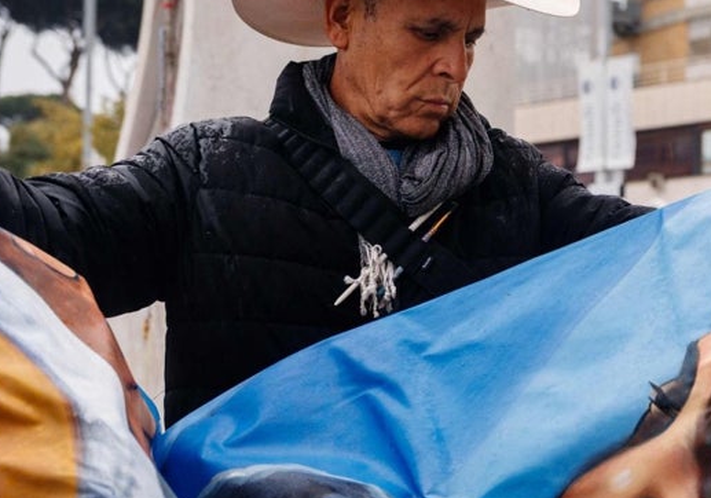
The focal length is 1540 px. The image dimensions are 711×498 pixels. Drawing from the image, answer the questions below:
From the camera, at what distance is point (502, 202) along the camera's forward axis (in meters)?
2.62

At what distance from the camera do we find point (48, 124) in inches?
1234

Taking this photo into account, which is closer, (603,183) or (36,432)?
(36,432)

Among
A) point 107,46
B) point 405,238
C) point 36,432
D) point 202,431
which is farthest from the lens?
point 107,46

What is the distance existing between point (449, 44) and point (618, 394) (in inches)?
31.0

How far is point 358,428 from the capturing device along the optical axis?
2.09m

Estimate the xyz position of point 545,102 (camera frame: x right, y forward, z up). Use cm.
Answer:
(453, 3678, 349)

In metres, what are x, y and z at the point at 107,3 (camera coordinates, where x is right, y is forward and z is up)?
(-5.96, 37.79, 5.92)

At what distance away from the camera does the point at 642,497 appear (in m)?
1.87

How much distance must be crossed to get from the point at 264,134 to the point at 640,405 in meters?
0.90

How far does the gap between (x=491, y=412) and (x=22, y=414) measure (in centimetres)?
78

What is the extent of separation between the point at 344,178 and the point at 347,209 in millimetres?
59

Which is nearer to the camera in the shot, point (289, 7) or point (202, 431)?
point (202, 431)

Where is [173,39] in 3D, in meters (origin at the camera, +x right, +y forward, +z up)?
(-0.85, 7.34, 0.98)

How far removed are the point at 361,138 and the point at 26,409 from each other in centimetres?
115

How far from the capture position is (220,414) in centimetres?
215

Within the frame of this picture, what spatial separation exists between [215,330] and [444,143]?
49 cm

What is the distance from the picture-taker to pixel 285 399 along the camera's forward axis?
2149 mm

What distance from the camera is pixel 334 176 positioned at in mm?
2519

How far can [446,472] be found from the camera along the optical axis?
199cm

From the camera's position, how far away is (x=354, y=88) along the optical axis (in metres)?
2.58

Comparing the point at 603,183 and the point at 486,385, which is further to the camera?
the point at 603,183

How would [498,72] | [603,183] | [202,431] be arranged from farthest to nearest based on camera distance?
[603,183] > [498,72] > [202,431]
